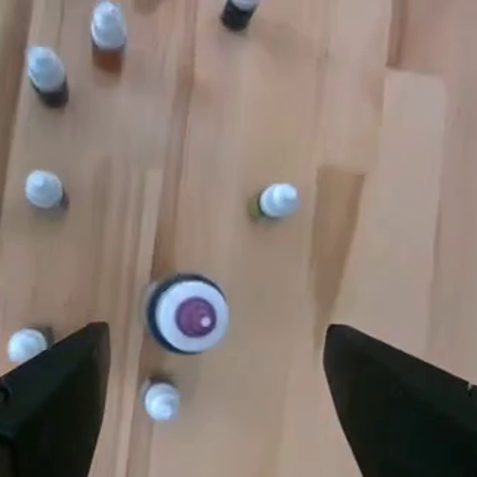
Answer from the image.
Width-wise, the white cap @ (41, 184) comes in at 18 mm.
